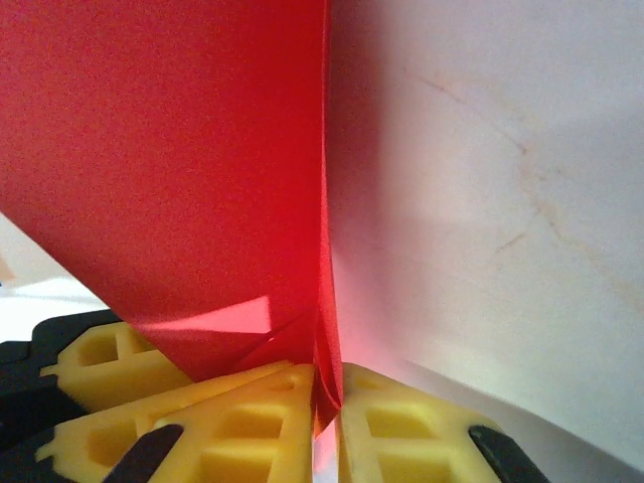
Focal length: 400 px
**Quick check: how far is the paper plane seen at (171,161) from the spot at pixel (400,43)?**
roughly 4.7 cm

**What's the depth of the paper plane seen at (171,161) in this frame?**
roughly 7.4 cm

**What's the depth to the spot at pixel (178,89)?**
roughly 7.1 cm

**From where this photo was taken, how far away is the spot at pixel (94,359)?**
roughly 11.1 cm

